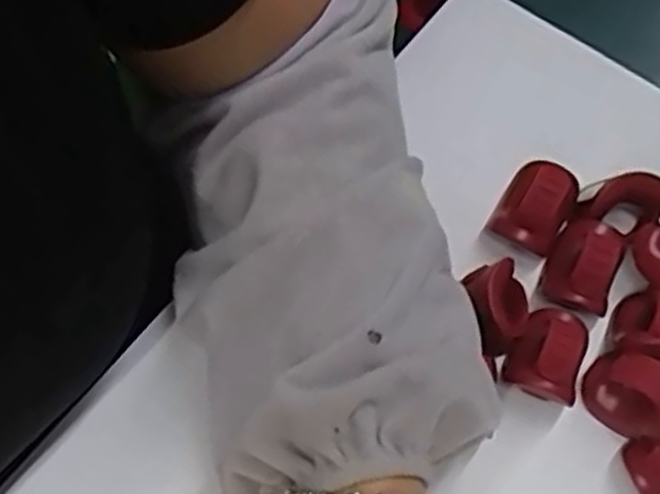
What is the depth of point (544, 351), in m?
0.306
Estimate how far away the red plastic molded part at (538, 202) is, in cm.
34.5
